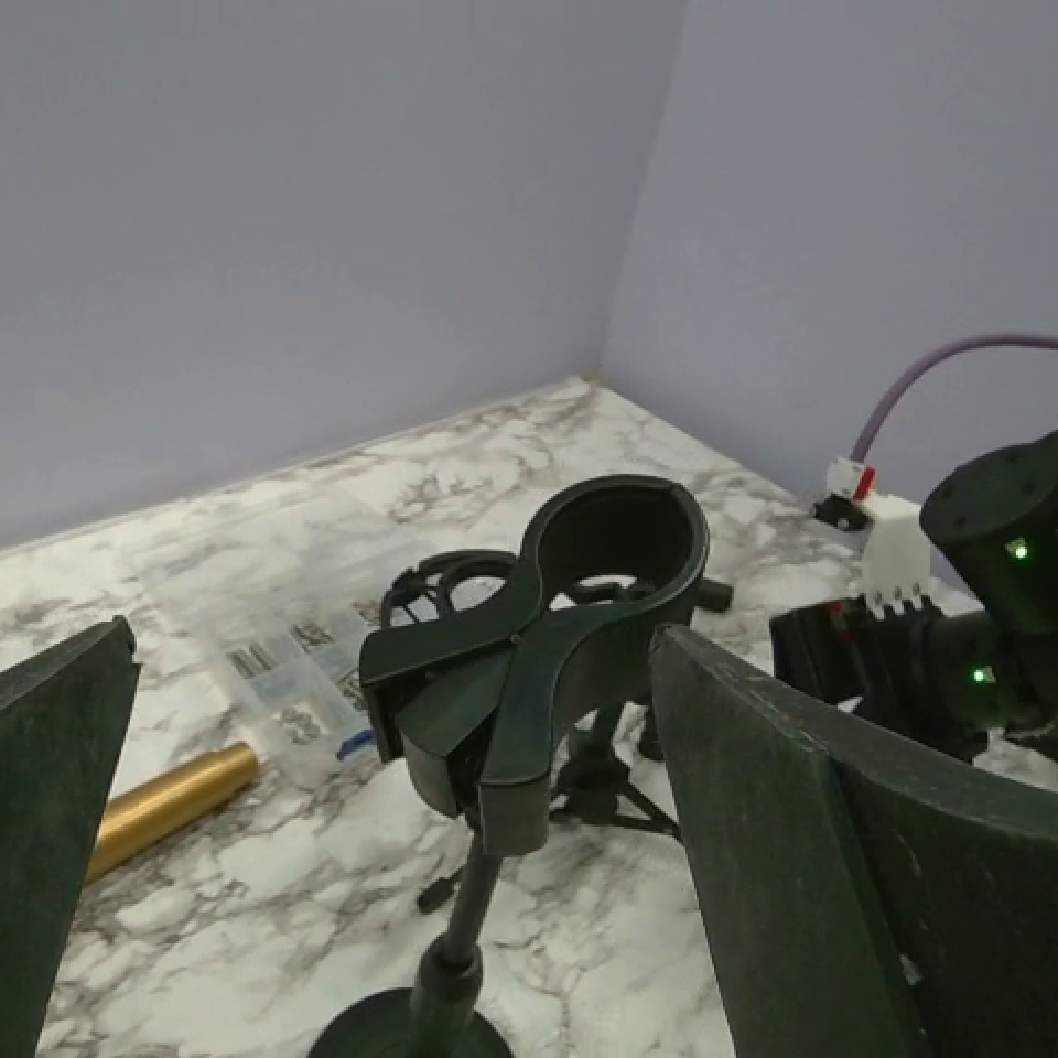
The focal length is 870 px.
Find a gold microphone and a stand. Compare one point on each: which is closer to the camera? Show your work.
Gold microphone: pixel (168, 803), depth ≈ 48.3 cm
Stand: pixel (428, 1019), depth ≈ 31.8 cm
Depths: 31.8 < 48.3
Closer: stand
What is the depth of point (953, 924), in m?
0.06
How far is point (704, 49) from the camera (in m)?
0.86
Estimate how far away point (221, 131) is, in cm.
61.8
